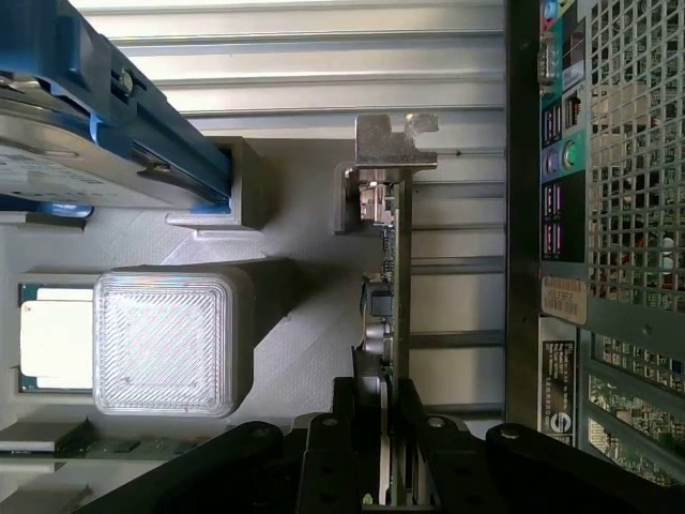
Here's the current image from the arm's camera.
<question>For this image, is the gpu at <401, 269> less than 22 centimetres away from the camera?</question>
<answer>Yes.</answer>
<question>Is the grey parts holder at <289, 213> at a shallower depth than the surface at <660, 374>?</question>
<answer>No.</answer>
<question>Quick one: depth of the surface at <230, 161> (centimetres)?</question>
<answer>Approximately 18.1 centimetres.</answer>
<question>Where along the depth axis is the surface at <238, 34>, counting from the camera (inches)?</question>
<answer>Approximately 8.8 inches.</answer>
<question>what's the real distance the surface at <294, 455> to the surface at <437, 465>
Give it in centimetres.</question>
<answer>Approximately 3.3 centimetres.</answer>
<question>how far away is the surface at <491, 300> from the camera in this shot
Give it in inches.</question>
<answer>Approximately 8.8 inches.</answer>
